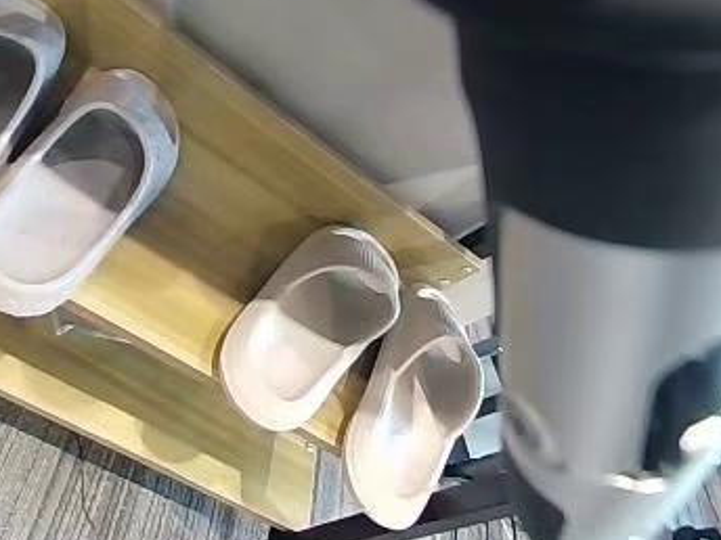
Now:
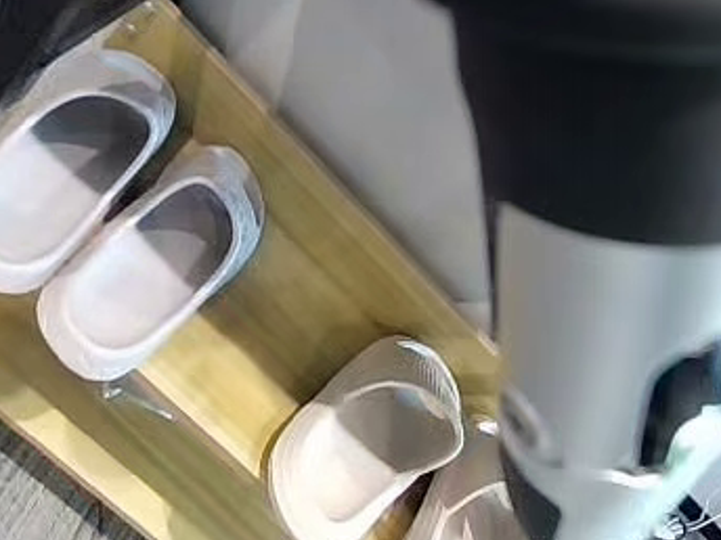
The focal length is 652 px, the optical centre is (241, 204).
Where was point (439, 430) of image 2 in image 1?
[379, 302]
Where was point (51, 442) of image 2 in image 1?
[12, 387]
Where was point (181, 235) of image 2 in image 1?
[93, 163]
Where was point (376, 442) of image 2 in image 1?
[320, 324]
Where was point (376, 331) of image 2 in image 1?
[310, 225]
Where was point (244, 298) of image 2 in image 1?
[170, 214]
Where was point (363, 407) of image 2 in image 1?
[304, 294]
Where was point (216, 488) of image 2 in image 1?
[184, 397]
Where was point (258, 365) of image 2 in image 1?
[195, 274]
